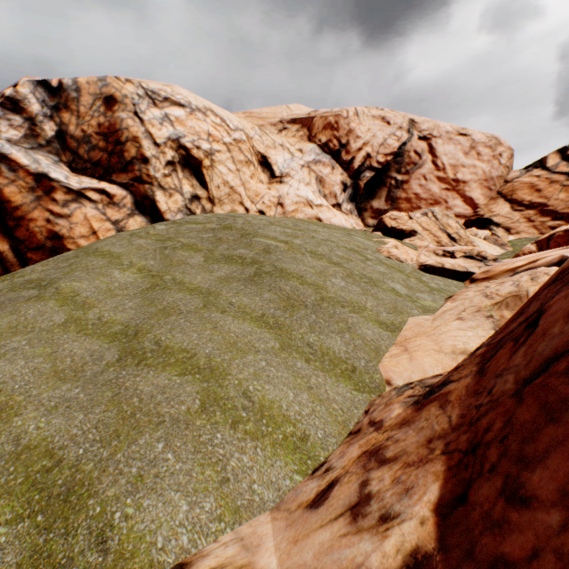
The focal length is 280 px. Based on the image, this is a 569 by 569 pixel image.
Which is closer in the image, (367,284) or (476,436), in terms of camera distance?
(476,436)

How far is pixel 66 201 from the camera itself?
708 inches

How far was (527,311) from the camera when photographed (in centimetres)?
405

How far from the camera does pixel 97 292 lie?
10.7 metres

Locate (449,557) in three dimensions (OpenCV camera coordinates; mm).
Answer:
(1138, 1886, 1963)

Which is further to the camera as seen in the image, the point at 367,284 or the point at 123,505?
the point at 367,284

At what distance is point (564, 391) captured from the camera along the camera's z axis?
2.10m

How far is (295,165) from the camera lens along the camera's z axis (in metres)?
31.5

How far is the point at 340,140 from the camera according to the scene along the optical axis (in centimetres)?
3344

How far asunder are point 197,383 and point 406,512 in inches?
192

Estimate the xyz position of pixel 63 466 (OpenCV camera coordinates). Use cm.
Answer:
(-364, 299, 468)

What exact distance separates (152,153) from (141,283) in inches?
505

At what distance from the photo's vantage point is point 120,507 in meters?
4.00

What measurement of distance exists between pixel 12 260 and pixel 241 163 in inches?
699

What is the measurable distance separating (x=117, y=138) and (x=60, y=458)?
2133cm

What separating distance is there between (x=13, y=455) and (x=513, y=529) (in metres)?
7.08

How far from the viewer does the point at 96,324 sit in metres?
9.04

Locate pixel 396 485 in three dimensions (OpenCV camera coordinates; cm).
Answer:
(114, 205, 290)

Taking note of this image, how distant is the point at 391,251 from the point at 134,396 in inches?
616

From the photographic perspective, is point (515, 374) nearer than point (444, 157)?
Yes

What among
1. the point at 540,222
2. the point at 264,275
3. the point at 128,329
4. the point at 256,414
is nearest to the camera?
the point at 256,414

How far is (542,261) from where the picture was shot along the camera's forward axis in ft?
43.5

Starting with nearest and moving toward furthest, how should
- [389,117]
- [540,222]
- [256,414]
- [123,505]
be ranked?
[123,505] < [256,414] < [540,222] < [389,117]
